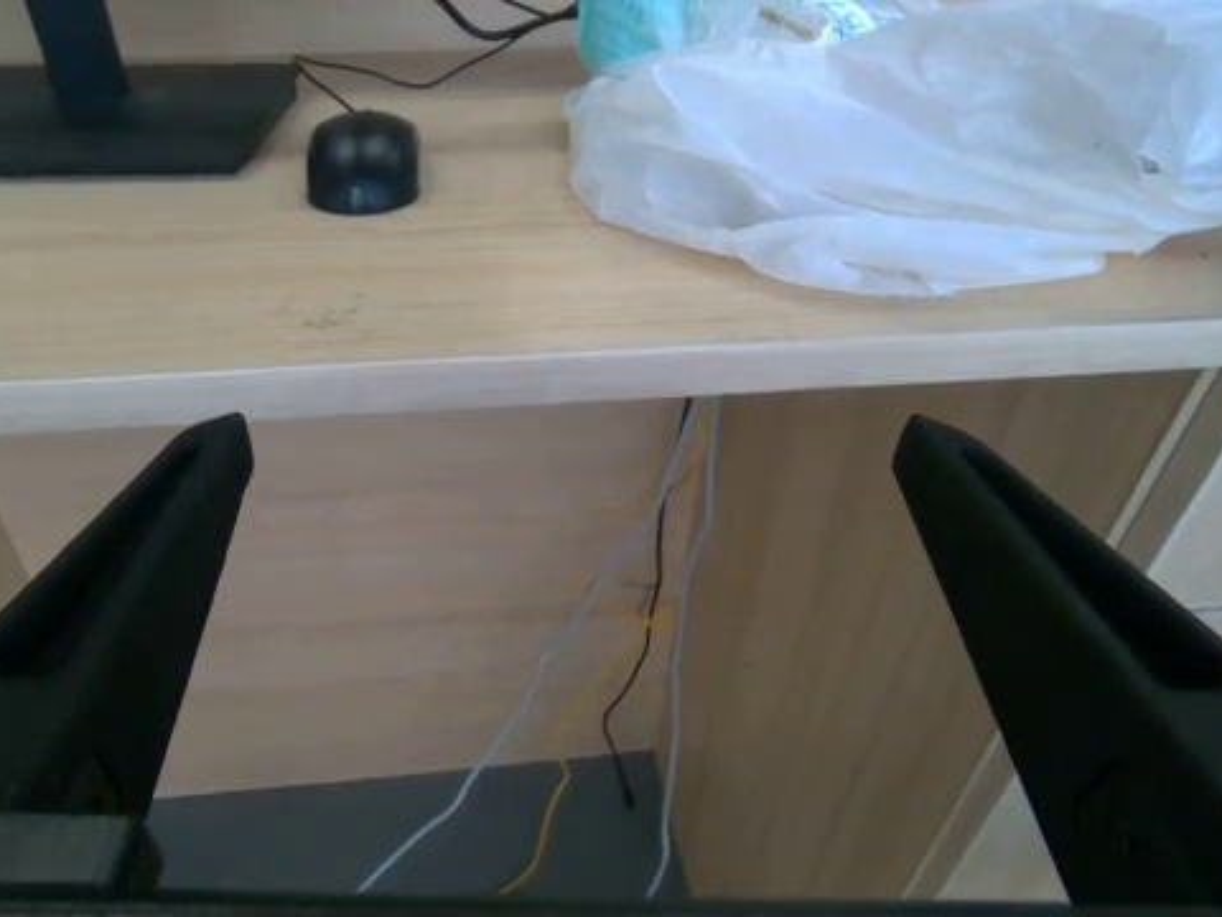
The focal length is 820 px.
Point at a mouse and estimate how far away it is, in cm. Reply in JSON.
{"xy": [362, 141], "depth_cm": 36.5}
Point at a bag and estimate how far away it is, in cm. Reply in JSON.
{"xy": [991, 143], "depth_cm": 27.1}
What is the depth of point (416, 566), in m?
0.945
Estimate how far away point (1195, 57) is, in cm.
23.1
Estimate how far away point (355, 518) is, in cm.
89.4
